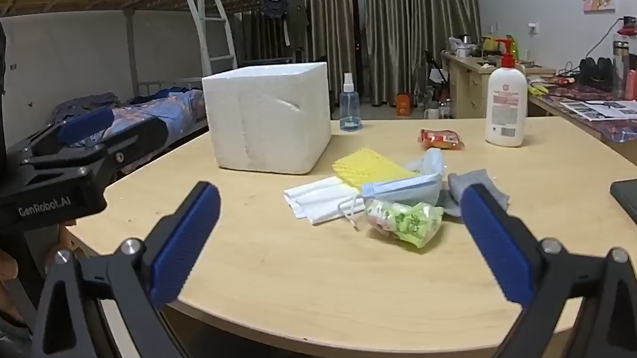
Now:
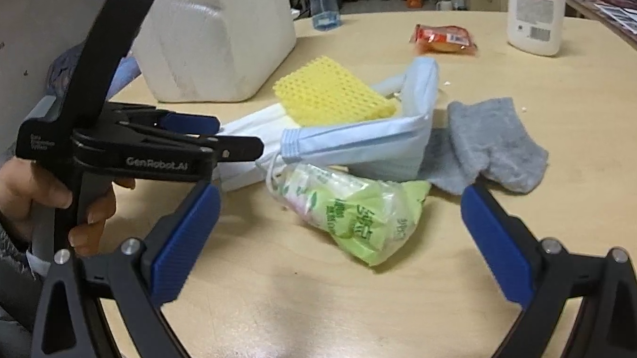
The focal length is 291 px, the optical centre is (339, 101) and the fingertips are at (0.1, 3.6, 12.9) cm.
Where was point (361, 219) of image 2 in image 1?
[413, 221]
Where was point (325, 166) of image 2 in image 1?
[387, 201]
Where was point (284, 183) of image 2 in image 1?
[367, 208]
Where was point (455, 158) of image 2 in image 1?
[454, 201]
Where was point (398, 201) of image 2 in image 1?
[431, 211]
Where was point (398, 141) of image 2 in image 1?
[427, 186]
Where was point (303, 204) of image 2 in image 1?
[381, 216]
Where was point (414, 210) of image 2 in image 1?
[438, 218]
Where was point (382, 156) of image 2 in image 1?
[418, 195]
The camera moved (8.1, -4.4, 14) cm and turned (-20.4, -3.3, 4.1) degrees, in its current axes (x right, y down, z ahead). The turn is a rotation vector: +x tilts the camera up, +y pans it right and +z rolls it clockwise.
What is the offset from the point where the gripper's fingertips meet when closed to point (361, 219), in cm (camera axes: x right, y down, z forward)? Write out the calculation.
Same point in image 1: (413, 221)
Lens distortion: too large to triangulate
Estimated depth ≈ 13.6 cm
Right of the camera ≈ 1.1 cm
Down from the camera ≈ 5.9 cm
From the fingertips = (right, down, depth) − fingertips = (1.1, 5.9, 13.6) − (0.1, 3.6, 12.9) = (1.0, 2.3, 0.7) cm
Is that point where the fingertips would close? no
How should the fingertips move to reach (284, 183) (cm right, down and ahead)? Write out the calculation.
Same point in image 1: (367, 208)
Lens distortion: small
Without the rotation = (367, 208) rotated by (20.4, 3.3, -4.1) degrees = (386, 98)
Disparity in x = 386 − 284 = 102 px
Pixels from centre = 386 − 339 = 47 px
Depth = (focal length × move right − pixels from centre × move ahead) ÷ disparity = (291 × 8.1 − 47 × 14) ÷ 102 = (2357.1 − 658) ÷ 102 = 1699.1 ÷ 102 = 16.7 cm
Right of the camera ≈ -3.3 cm
Down from the camera ≈ 4.9 cm
From the fingertips = (right, down, depth) − fingertips = (-3.3, 4.9, 16.7) − (0.1, 3.6, 12.9) = (-3.4, 1.3, 3.8) cm
Is that point where the fingertips would close? no
